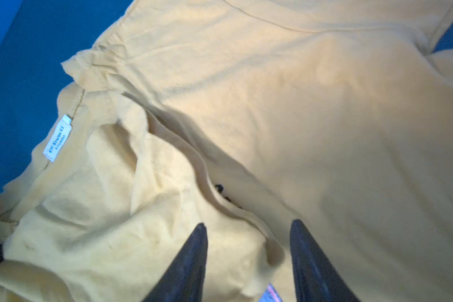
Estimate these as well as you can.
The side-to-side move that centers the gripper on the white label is 187 mm to the left.
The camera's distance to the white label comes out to 196 mm.
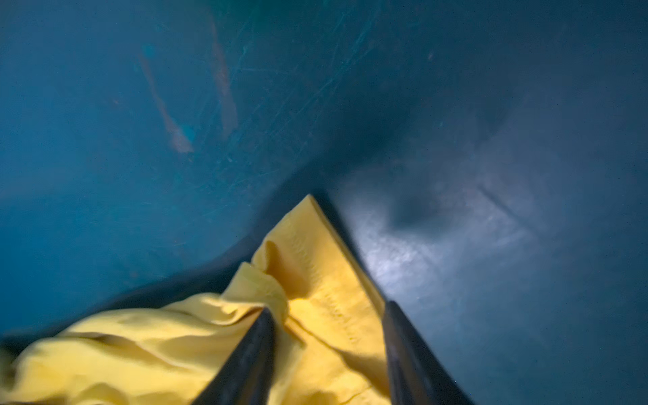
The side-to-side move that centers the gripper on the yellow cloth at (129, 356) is 148 mm to the left.
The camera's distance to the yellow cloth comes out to 174 mm.
